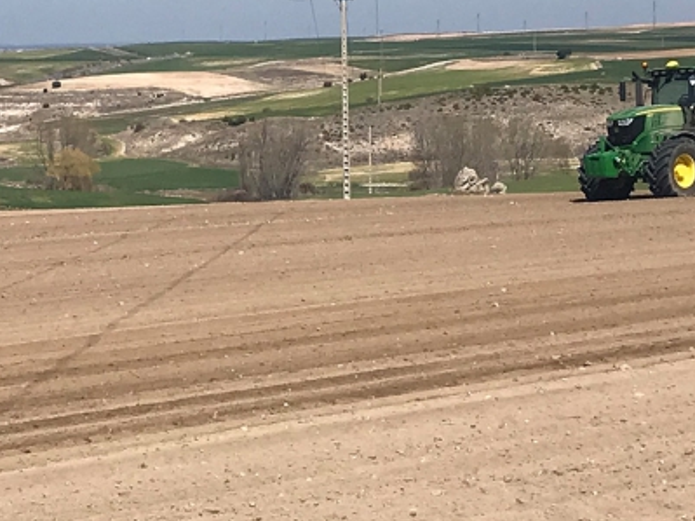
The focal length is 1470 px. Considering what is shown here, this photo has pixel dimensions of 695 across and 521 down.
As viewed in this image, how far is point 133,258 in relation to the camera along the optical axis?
19656 millimetres

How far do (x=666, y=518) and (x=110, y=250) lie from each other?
42.2 feet

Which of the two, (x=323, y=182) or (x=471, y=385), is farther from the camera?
(x=323, y=182)

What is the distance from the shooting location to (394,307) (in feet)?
51.8

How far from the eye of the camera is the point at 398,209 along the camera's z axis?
25.1m

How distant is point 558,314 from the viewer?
603 inches

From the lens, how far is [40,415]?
38.1 ft

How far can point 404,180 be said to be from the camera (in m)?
51.9

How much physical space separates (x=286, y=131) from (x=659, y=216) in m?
31.0

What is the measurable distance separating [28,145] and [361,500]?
62.8 m

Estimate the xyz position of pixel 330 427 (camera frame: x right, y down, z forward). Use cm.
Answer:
(-13, 125, 1112)

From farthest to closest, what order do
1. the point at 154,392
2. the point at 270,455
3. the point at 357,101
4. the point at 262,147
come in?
1. the point at 357,101
2. the point at 262,147
3. the point at 154,392
4. the point at 270,455

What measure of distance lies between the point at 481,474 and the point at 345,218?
46.5ft

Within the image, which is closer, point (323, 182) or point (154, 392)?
point (154, 392)

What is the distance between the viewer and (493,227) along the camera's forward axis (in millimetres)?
22133

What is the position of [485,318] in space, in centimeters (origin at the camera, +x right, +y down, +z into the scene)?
(140, 58, 1519)

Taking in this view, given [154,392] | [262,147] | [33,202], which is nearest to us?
[154,392]

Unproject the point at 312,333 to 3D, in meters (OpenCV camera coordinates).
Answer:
(-0.35, 0.72, 14.50)

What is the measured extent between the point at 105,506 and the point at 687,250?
11.8 metres

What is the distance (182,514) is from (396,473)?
1.57m

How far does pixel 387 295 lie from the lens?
1655cm

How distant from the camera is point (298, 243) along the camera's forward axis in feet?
68.7

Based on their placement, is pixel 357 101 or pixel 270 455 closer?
pixel 270 455
